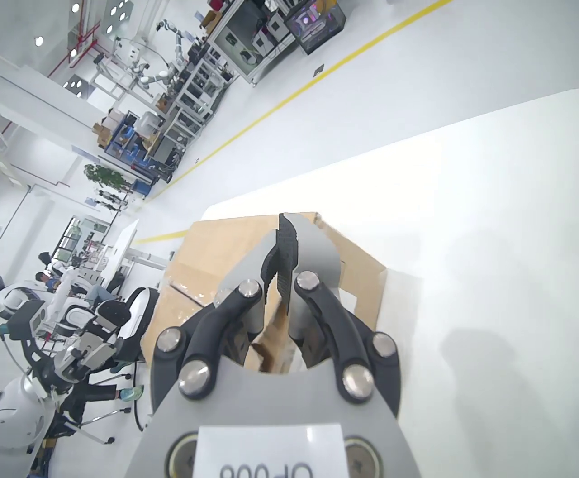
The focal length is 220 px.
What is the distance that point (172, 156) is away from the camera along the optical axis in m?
4.712

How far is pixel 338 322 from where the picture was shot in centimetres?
7.1

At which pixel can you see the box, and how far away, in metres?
(212, 253), 0.297 metres

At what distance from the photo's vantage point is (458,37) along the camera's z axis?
3.539ft

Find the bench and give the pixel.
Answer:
[474,203]

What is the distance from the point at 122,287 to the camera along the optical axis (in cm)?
370.5

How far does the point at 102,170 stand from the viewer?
4.868 meters

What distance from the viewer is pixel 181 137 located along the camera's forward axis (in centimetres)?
468.1

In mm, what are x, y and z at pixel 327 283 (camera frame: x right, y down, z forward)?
(20, 23, 95)

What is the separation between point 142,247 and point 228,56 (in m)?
3.484

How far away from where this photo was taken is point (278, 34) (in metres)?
2.738

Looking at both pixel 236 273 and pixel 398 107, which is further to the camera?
pixel 398 107

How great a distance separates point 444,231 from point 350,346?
0.835 feet

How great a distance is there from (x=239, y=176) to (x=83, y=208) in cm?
555.1

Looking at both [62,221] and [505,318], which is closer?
[505,318]

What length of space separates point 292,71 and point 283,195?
2.738 meters

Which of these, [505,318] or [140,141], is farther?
[140,141]

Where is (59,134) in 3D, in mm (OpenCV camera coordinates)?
(-4529, -1980, 4084)

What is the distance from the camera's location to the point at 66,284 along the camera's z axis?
1534 mm
